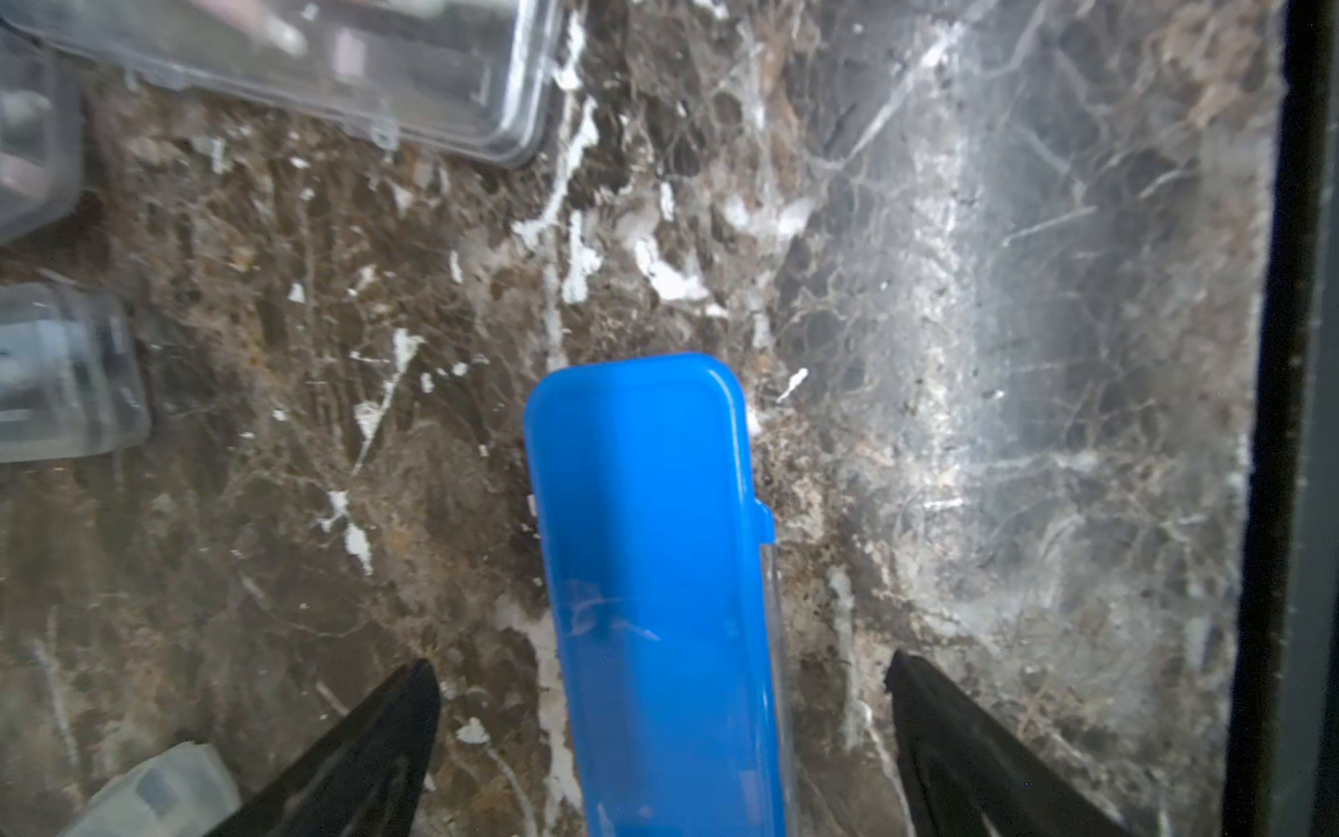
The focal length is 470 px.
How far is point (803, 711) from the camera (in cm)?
12.1
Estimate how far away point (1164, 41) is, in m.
0.09
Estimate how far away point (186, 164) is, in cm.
12.8
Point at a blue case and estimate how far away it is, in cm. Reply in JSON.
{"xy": [652, 579], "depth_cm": 10.0}
